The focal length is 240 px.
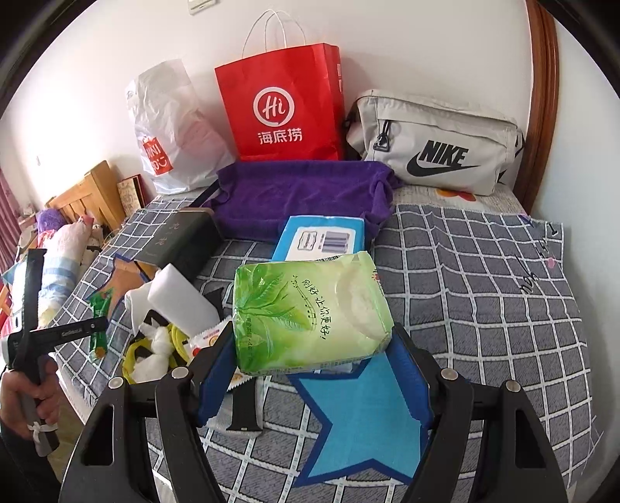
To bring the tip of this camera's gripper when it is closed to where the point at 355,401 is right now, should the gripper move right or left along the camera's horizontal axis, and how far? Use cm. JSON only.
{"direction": "right", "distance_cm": 3.4}

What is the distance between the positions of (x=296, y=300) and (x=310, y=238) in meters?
0.146

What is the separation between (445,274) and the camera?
0.834 ft

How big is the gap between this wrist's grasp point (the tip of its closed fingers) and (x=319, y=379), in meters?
0.099

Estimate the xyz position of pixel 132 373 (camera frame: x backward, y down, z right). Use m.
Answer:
(-0.170, 0.112, -0.185)

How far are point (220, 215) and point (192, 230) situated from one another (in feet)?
0.382

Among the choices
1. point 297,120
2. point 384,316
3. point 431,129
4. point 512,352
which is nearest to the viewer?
point 384,316

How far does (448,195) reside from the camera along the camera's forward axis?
15.17 inches

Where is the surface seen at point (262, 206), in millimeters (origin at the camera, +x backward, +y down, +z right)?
(-402, -100, -91)

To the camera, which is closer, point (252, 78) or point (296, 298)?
point (296, 298)

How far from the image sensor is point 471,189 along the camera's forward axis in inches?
14.90

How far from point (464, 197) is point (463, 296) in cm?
24.7

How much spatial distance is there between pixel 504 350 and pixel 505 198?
1.200 ft

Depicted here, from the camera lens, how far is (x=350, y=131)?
1.410 feet

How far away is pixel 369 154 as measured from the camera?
0.412m

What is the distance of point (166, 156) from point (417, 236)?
0.515m

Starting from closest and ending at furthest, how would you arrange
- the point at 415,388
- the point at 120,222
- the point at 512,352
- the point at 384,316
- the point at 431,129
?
the point at 415,388, the point at 384,316, the point at 512,352, the point at 431,129, the point at 120,222

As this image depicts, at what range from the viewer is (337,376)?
0.654 feet

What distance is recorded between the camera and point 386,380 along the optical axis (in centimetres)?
19.0

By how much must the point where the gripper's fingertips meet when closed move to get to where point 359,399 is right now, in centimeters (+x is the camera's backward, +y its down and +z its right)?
(-5.2, 8.2, 3.7)

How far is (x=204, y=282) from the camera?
0.986ft

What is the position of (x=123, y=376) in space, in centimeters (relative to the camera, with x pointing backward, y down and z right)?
(-16.8, 11.8, -20.1)

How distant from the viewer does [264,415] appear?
18.0cm

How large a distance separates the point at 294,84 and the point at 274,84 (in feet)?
0.124

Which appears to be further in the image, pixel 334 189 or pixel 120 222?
pixel 120 222

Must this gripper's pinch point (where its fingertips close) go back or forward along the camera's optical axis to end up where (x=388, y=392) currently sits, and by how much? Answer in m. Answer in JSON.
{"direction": "forward", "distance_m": 0.051}

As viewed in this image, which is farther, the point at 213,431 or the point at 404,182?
the point at 404,182
